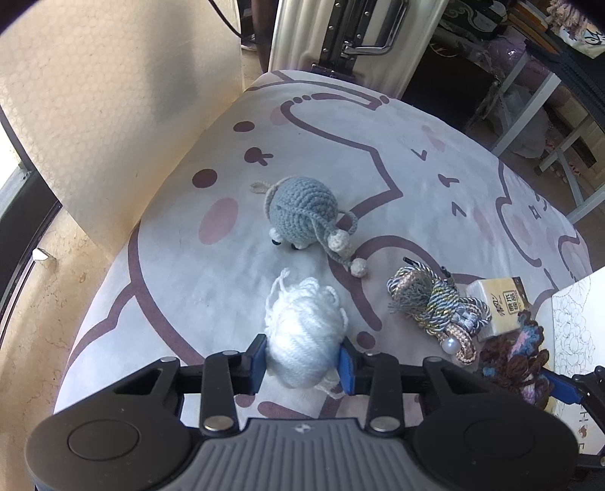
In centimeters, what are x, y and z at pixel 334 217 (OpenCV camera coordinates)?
(2.3, -4.2, 19.6)

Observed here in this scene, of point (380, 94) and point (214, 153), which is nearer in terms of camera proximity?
point (214, 153)

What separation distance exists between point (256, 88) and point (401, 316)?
1.104 ft

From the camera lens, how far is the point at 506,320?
202 millimetres

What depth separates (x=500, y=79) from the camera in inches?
20.45

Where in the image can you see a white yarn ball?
(304, 336)

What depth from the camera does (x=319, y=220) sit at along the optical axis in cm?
18.0

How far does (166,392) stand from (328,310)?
0.269 feet

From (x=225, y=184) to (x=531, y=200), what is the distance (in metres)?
0.461

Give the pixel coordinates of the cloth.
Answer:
(378,159)

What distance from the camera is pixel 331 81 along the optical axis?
33.4 cm

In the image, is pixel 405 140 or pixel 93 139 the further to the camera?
pixel 405 140

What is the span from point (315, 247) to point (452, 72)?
68.7cm

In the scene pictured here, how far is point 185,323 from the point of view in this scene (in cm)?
18.4

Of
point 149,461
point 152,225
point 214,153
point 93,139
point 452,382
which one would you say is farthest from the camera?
point 214,153

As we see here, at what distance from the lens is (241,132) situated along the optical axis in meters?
0.272

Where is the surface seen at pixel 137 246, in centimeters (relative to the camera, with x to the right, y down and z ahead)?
(-13.8, -2.5, 20.8)

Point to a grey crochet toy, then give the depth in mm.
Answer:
(303,215), 184 mm

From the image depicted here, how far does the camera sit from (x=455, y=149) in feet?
1.065

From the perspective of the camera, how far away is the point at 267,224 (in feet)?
0.743
